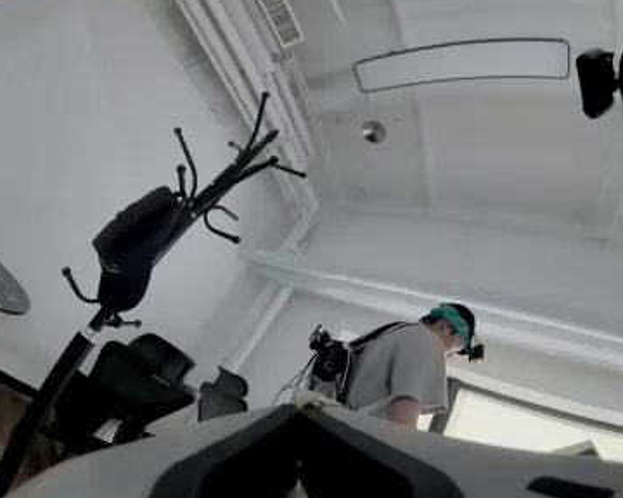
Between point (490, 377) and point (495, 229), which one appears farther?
point (495, 229)

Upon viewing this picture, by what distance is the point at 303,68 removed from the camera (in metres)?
2.20

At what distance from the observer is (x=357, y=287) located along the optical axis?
1893 millimetres

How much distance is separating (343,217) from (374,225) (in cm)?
39.8

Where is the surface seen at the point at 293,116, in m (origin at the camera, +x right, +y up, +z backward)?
(-0.149, 1.174, -2.207)

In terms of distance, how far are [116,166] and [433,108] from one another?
2.39 m

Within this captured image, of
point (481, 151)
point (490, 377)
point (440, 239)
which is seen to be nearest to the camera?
point (490, 377)

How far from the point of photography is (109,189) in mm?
1500

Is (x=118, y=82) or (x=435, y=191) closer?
(x=118, y=82)

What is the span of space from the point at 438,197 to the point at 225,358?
246.3 centimetres

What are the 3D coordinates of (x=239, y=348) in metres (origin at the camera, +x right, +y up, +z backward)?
(-0.611, -0.847, -2.069)

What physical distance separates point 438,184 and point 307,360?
6.488ft

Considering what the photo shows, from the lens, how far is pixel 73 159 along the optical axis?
4.224 feet

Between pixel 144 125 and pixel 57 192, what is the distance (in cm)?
78.5

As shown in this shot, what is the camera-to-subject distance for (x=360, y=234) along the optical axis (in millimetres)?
2643

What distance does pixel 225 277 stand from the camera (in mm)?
2386

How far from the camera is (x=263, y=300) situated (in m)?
2.36

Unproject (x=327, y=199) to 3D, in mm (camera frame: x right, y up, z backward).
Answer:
(189, 567, -2986)

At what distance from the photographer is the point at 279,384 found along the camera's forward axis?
1905 millimetres

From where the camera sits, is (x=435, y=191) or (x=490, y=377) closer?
(x=490, y=377)

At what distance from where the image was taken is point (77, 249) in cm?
133.6

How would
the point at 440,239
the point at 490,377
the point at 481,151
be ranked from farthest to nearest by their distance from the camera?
the point at 440,239, the point at 481,151, the point at 490,377

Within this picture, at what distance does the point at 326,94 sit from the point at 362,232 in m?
1.38
